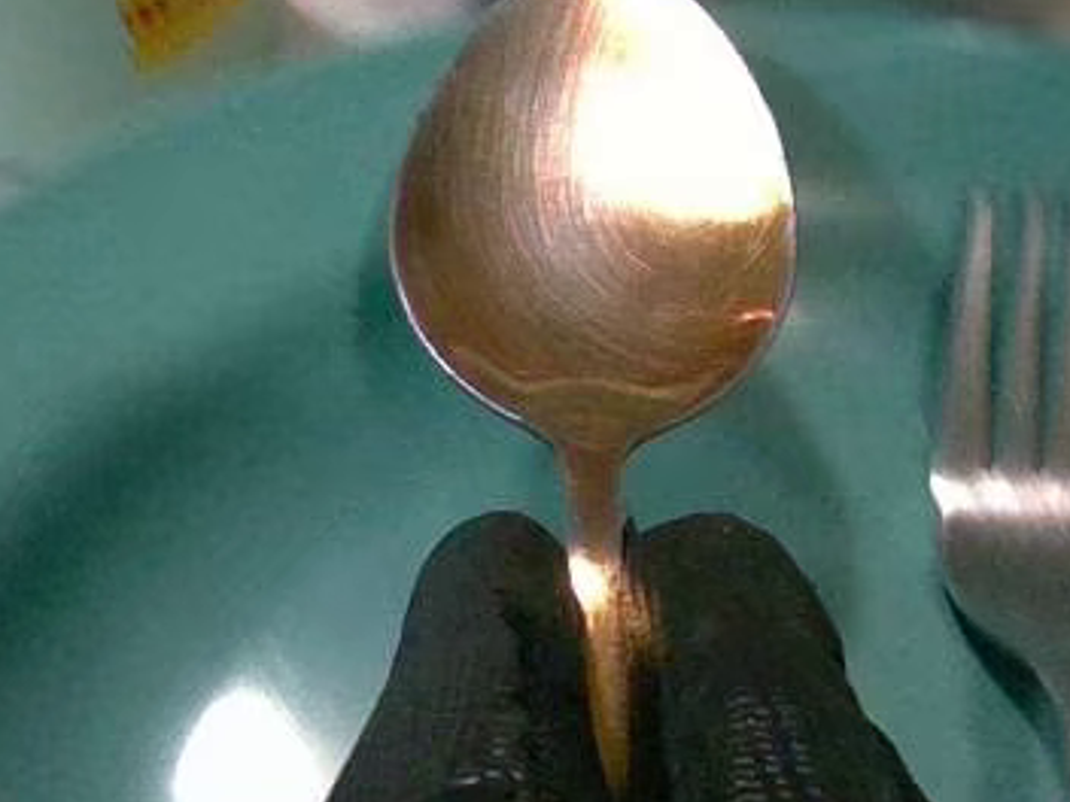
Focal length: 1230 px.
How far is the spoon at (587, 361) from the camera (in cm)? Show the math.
Actual span: about 3.2 cm
Edge pixels: (399, 297), (710, 403)
Apparent span = sqrt((710 - 399)^2 + (403 - 297)^2) = 329 px
Distance from the camera = focal length * actual span / apparent span = 1230 * 3.2 / 329 = 12.0 cm
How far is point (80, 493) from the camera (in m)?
0.134
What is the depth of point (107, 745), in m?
0.124
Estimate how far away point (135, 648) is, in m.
0.130
